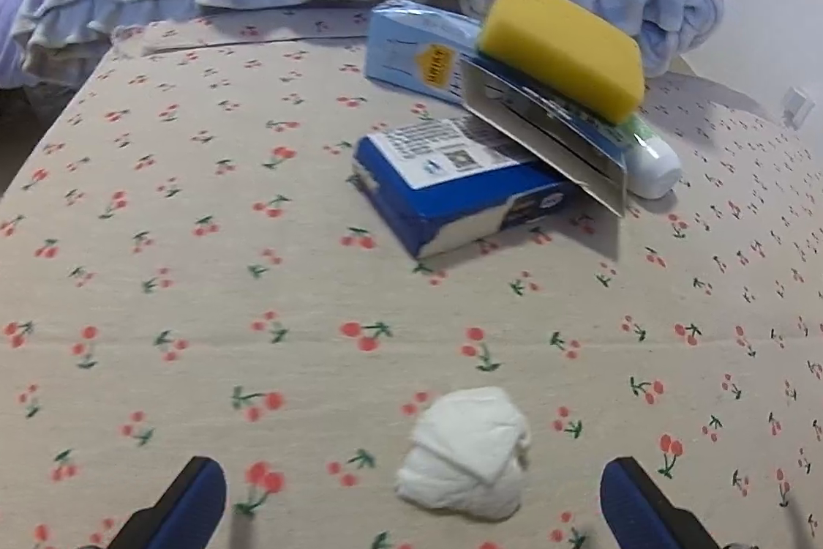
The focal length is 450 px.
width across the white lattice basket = no white lattice basket visible
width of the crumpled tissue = 0.034 m
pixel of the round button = not in view
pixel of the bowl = not in view
